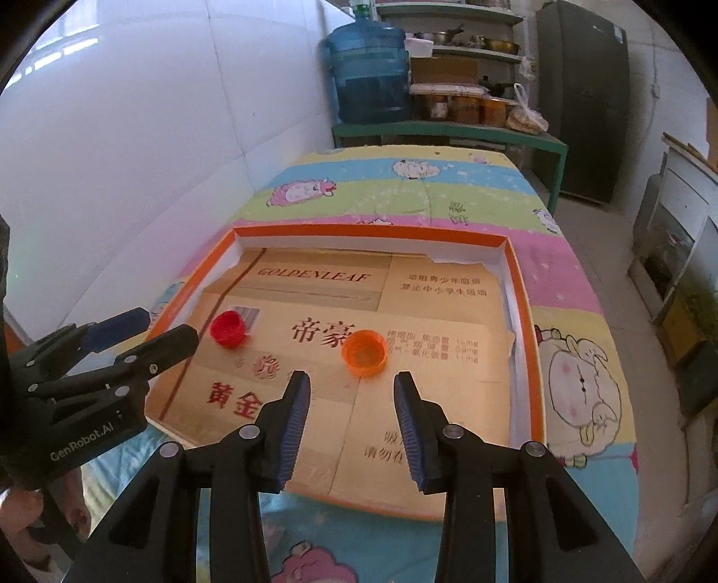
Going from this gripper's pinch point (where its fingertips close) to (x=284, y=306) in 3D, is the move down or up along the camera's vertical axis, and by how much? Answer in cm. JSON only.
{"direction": "up", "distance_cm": 3.7}

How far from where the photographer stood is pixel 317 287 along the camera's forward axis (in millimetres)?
248

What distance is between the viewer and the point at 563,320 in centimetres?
19.3

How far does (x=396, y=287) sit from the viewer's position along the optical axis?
23.8cm

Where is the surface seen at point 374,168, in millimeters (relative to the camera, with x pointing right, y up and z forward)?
(36, 254, 465)

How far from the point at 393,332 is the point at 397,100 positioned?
891 mm

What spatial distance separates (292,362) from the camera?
0.196 m

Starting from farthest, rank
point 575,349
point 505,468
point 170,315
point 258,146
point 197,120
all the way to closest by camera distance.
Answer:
point 258,146, point 197,120, point 170,315, point 575,349, point 505,468

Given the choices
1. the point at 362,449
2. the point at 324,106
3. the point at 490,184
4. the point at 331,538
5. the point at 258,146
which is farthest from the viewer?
the point at 324,106

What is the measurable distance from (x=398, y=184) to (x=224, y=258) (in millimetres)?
280

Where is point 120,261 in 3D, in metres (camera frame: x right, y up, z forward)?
(-0.275, 0.053, 0.236)

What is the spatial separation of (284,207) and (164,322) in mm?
256

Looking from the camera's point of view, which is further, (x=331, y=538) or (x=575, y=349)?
(x=575, y=349)

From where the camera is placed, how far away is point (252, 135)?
1.428 feet

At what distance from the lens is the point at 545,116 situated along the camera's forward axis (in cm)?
119.3

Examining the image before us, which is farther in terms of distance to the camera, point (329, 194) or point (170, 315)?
point (329, 194)

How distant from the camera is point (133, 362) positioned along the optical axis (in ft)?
0.318

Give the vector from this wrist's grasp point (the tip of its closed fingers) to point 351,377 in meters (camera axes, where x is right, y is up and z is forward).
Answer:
(-0.003, -0.011, 0.055)

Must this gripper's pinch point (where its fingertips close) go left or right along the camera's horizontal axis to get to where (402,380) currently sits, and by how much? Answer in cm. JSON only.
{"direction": "right", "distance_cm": 1.9}

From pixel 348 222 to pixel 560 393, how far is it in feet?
0.956

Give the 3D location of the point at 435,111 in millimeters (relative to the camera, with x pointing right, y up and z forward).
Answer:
(270, 654, 731)

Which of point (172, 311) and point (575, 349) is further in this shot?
point (172, 311)

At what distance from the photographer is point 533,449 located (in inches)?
2.48

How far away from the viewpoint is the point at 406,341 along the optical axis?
0.644ft

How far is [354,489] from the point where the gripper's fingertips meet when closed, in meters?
0.069

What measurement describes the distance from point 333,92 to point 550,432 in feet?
3.468

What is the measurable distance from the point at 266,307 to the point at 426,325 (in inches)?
5.34
